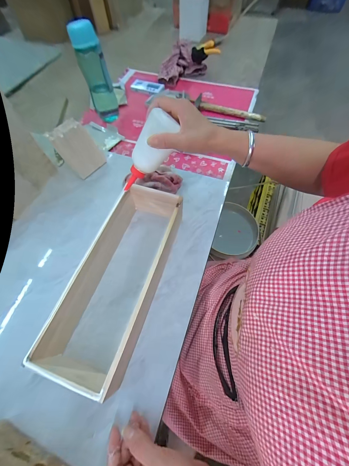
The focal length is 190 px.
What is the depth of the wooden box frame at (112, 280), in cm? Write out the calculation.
Edges: (177, 195), (64, 387)
Real size ≈ 41.5 cm
Size in pixels = √((177 - 64)² + (387 - 195)²) = 223 px
Distance from the camera = focal length × real size / size in pixels = 190 × 41.5 / 223 = 35.4 cm
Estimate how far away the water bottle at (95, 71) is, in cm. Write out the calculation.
Edges: (77, 19), (112, 122)
Real size ≈ 32.6 cm
Size in pixels = √((112 - 77)² + (122 - 19)²) = 109 px
Distance from the camera = focal length × real size / size in pixels = 190 × 32.6 / 109 = 56.8 cm
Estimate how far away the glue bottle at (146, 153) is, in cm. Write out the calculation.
Edges: (161, 109), (125, 191)
Real size ≈ 15.9 cm
Size in pixels = √((161 - 125)² + (191 - 109)²) = 90 px
Distance from the camera = focal length × real size / size in pixels = 190 × 15.9 / 90 = 33.6 cm
